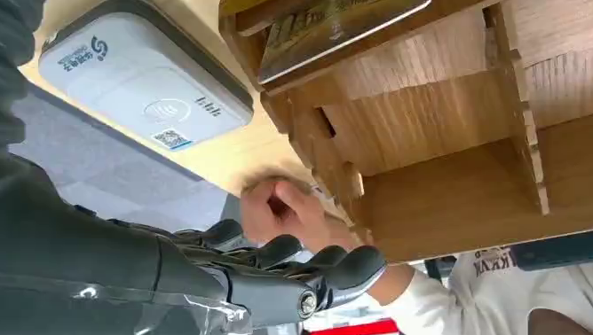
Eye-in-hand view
**The card at (342, 15) nearer to the lens than the sensor at (146, 87)? Answer in JSON.**
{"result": true}

**How far back from the lens is the point at (353, 332) in cm? Answer in JSON.**
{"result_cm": 158}

**How far does the camera sit from the point at (585, 305) in cm? Answer in JSON.**
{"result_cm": 66}

**What's the range from the camera to the point at (455, 213) in cm? Answer in JSON.**
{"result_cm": 23}

